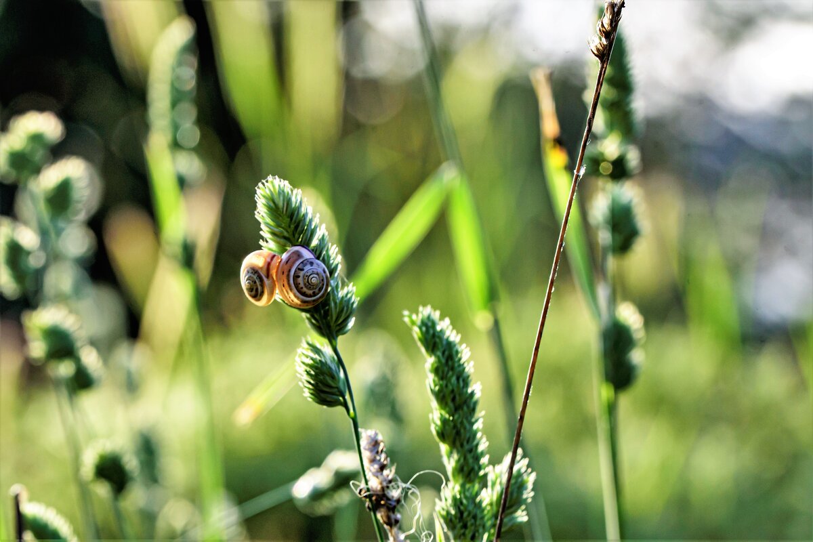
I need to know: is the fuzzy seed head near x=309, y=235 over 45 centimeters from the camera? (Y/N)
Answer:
N.
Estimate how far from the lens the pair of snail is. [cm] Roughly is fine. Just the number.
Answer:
25
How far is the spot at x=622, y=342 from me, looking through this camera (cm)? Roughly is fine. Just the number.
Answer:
36
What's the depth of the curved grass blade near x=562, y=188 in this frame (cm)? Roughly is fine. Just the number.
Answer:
39
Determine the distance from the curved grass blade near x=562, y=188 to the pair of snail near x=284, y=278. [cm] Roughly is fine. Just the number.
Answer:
16
